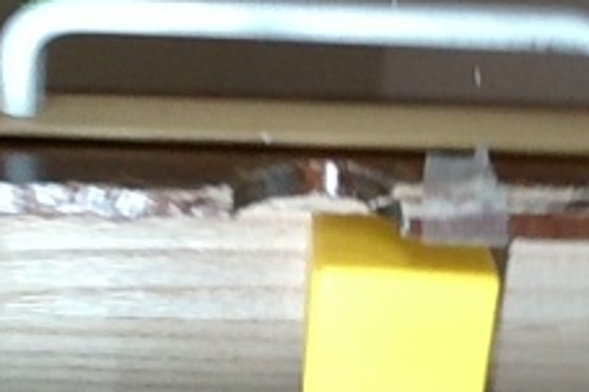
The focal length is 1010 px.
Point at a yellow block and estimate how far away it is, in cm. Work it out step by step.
Pixel: (400, 310)
Opposite edges: (308, 318), (491, 334)
Size in the image = sqrt((491 - 308)^2 + (334 - 318)^2) = 184 px
Physical size: about 5.3 cm
Distance = focal length * physical size / size in the image = 1010 * 5.3 / 184 = 29.1 cm
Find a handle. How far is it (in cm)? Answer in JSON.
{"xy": [291, 19], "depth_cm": 25.8}
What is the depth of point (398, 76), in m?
0.428
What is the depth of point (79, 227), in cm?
30.7
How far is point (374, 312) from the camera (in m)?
0.284
